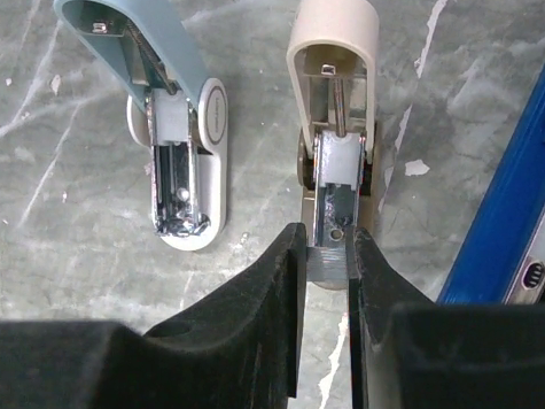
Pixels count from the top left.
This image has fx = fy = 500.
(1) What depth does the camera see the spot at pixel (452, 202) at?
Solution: Approx. 18.1 cm
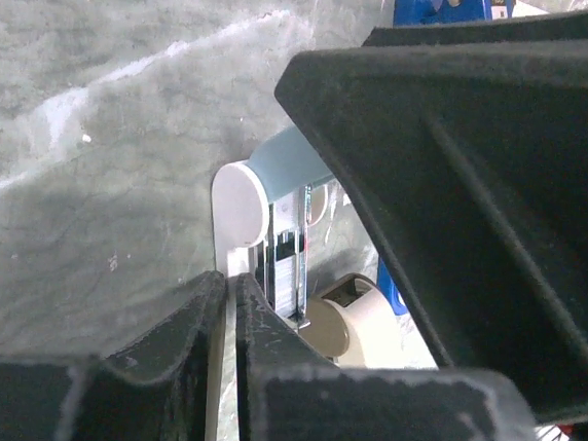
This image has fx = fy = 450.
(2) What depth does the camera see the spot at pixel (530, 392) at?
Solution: Approx. 7.5 cm
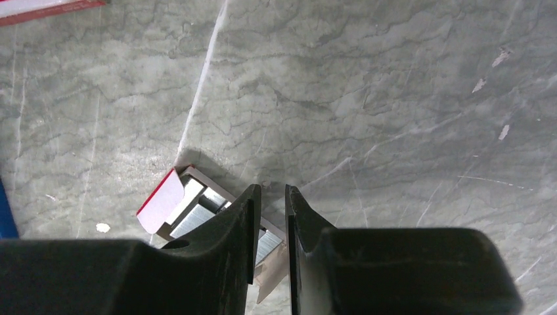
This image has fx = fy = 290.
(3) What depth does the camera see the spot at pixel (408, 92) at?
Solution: Approx. 14.0 cm
